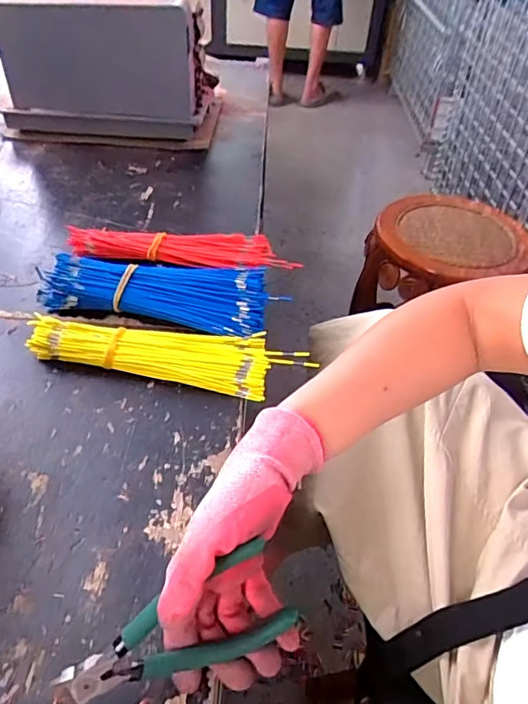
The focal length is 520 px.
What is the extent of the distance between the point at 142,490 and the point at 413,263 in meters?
0.720

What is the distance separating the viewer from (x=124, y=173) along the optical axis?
2.649ft

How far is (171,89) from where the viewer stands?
3.131 ft

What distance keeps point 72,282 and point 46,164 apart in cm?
35.8

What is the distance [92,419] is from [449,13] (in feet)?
6.216

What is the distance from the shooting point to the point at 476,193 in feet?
4.499

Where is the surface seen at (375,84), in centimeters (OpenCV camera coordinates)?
(51.6, -124.5, 242.8)

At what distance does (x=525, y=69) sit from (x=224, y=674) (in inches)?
49.75

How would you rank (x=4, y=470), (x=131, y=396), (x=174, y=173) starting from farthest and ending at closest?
1. (x=174, y=173)
2. (x=131, y=396)
3. (x=4, y=470)

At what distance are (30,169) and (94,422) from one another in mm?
523

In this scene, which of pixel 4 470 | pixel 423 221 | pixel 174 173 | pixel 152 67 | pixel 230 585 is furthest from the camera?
pixel 423 221

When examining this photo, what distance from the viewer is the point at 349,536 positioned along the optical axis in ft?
1.687

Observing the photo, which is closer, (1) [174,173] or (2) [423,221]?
(1) [174,173]

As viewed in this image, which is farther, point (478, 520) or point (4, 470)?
point (478, 520)

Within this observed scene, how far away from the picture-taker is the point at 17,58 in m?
0.895

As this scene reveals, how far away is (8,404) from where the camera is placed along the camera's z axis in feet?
1.619

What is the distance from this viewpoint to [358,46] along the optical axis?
2.484 meters

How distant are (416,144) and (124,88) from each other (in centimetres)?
144.2

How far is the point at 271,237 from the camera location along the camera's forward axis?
1.535 meters

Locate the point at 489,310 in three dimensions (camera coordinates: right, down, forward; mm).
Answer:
(164, -30, 378)

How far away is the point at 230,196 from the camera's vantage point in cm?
77.3

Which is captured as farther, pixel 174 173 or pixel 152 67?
pixel 152 67

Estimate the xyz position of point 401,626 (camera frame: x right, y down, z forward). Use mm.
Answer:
(131, 261, 496)
